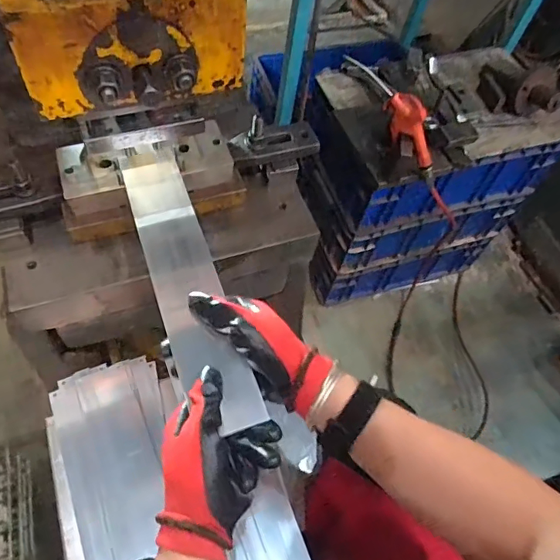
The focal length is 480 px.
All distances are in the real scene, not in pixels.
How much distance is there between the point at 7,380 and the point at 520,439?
123.9cm

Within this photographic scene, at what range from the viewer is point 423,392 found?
1.249m

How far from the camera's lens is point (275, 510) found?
51.8 cm

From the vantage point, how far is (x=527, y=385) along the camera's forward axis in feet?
4.110

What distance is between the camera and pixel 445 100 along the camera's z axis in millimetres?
936

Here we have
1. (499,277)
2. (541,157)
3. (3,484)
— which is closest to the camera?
(3,484)

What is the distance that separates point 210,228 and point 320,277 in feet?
2.411

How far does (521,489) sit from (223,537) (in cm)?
21.6

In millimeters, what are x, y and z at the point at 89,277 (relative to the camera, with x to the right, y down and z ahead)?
(-210, -3, 522)

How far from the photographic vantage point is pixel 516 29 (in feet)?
3.736

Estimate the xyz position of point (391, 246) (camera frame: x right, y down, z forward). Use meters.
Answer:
(0.262, -0.079, 1.148)

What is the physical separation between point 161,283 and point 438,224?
82.9cm

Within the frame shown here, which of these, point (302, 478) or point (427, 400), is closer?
point (302, 478)

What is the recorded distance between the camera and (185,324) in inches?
17.23

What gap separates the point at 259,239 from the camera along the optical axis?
1.942 ft

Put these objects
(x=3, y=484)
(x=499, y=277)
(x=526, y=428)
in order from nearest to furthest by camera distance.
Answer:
(x=3, y=484) < (x=526, y=428) < (x=499, y=277)

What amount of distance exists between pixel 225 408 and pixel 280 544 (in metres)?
0.194

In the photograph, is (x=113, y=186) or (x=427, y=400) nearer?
(x=113, y=186)

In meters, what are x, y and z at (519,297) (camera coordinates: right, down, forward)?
(0.679, 0.050, 1.399)

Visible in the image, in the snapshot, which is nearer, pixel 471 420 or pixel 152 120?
pixel 152 120

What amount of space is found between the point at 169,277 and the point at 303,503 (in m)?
0.328

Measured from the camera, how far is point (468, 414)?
123.2 centimetres

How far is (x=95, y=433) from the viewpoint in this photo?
570 millimetres
